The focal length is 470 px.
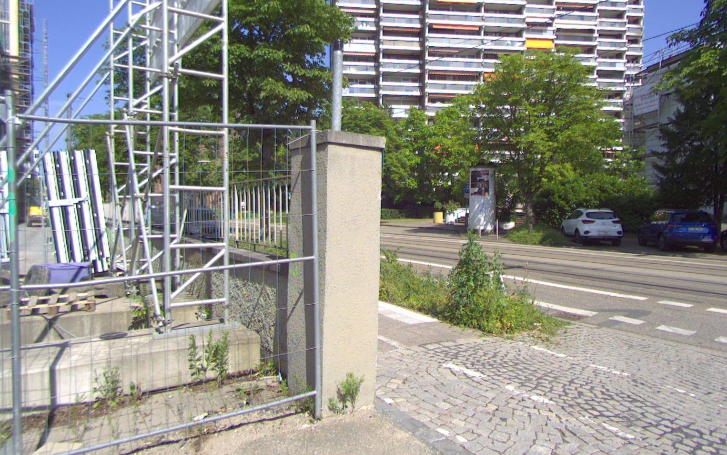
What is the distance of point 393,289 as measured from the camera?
27.5ft

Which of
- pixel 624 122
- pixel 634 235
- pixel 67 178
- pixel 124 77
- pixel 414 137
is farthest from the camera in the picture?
pixel 414 137

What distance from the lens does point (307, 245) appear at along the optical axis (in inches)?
129

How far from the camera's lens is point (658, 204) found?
81.9 feet

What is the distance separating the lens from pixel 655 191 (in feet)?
79.6

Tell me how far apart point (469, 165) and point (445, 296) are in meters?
22.2

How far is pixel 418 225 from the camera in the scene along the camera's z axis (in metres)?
34.6

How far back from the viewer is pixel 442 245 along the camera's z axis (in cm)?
1811

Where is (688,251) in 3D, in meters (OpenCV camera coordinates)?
(11.66, 0.82, 17.15)

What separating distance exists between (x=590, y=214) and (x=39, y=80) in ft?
70.9

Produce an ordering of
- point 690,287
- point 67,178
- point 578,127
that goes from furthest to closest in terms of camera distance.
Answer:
1. point 578,127
2. point 690,287
3. point 67,178

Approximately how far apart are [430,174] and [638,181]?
73.3 feet

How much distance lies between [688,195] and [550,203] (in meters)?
8.66

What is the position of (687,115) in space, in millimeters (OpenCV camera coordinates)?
(15453, -5150, 22681)

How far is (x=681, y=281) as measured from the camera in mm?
10077

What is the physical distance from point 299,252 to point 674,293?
27.7 feet

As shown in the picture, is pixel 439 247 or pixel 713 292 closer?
pixel 713 292

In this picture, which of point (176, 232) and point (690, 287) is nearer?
point (176, 232)

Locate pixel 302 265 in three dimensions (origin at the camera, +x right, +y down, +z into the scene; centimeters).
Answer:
(-44, 26, 340)

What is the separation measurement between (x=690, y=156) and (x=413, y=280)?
19645 mm

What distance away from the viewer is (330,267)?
3.31 metres

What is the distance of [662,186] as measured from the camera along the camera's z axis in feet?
77.7
